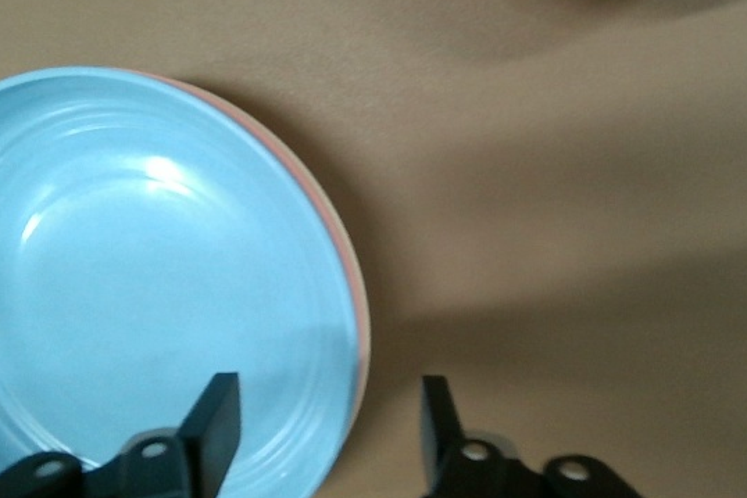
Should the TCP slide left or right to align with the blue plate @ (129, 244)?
left
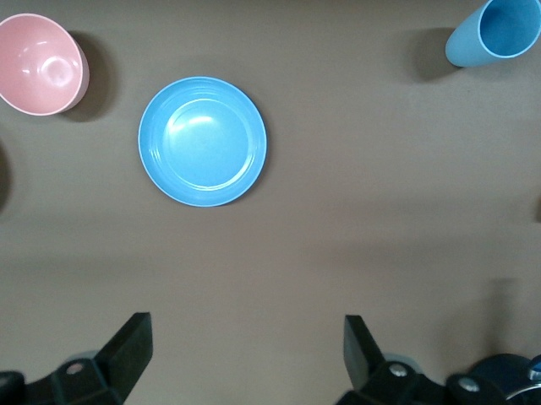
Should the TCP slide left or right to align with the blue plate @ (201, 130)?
left
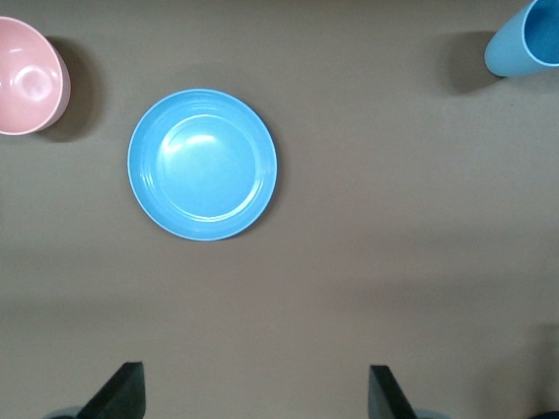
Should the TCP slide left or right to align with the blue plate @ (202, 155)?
left
